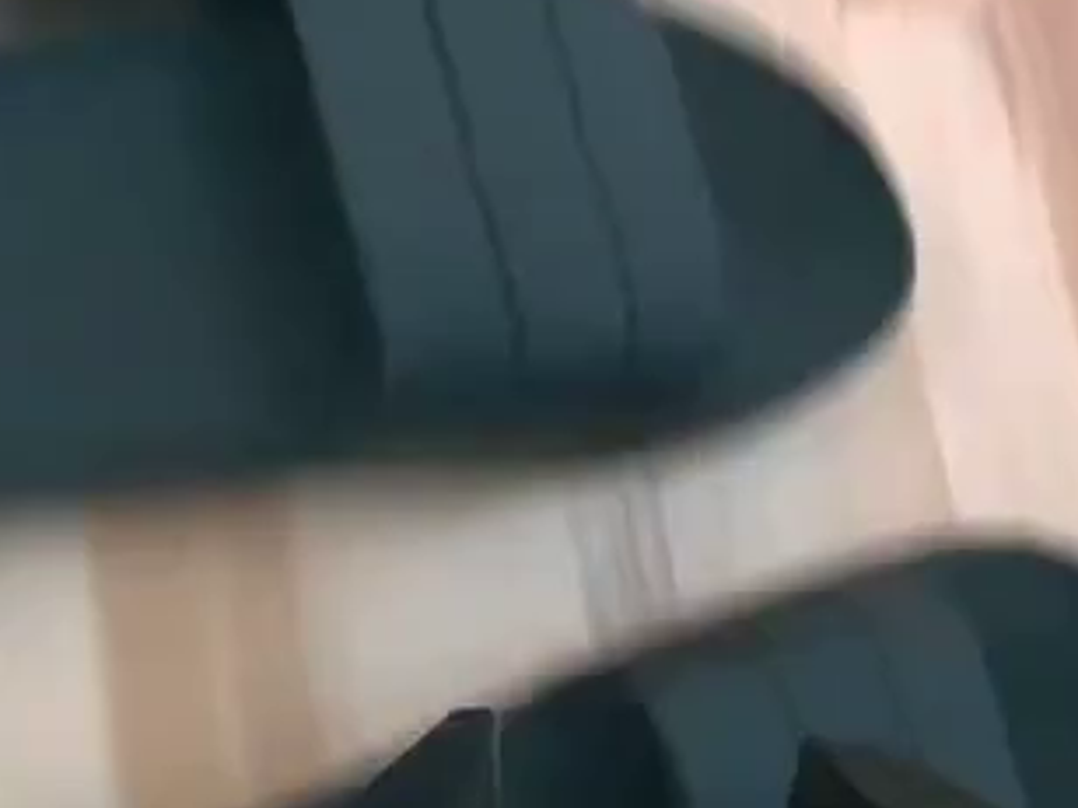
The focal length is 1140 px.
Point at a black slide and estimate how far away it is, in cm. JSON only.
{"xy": [404, 211], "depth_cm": 16.0}
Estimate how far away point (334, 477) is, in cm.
21.8
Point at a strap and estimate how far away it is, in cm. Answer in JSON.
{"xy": [488, 64], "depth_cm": 17.4}
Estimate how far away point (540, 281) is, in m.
0.169
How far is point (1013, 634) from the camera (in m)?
0.216
